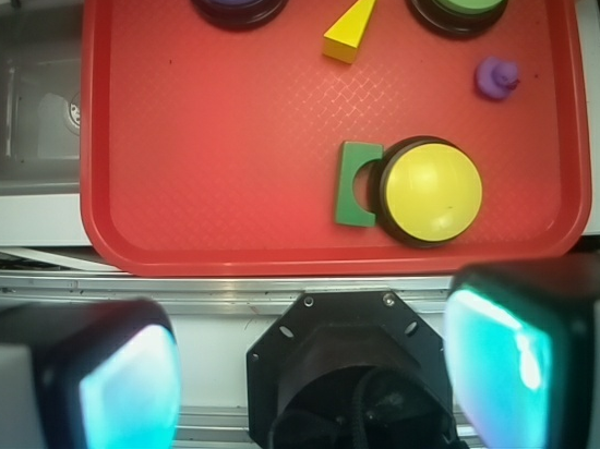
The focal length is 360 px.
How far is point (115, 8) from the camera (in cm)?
32.0
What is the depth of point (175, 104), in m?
0.32
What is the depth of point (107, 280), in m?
0.32
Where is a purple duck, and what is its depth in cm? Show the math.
Location: (494, 84)
Opposite edges: (476, 77), (517, 77)
Span in the image = 517 - 476 = 41 px
Physical span ~ 3.5 cm
Depth = focal length * physical span / span in the image = 360 * 3.5 / 41 = 30.7 cm
